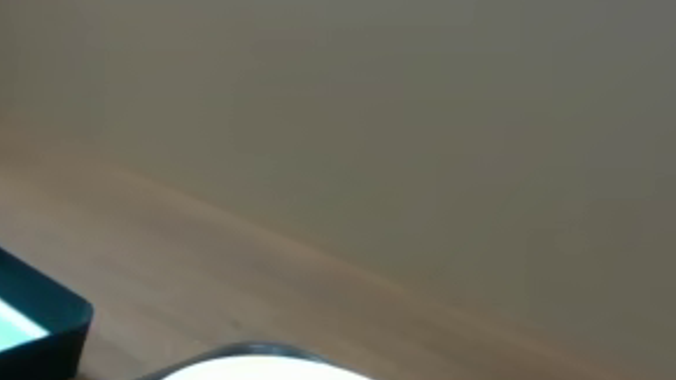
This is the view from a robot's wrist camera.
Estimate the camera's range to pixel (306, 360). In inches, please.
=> About 19.7 in
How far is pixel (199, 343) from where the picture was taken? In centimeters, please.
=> About 50.8 cm
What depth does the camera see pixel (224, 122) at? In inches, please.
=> About 30.3 in
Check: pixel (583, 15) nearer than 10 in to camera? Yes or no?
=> No
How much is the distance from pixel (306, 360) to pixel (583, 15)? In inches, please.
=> About 12.9 in
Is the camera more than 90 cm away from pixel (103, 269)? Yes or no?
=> No
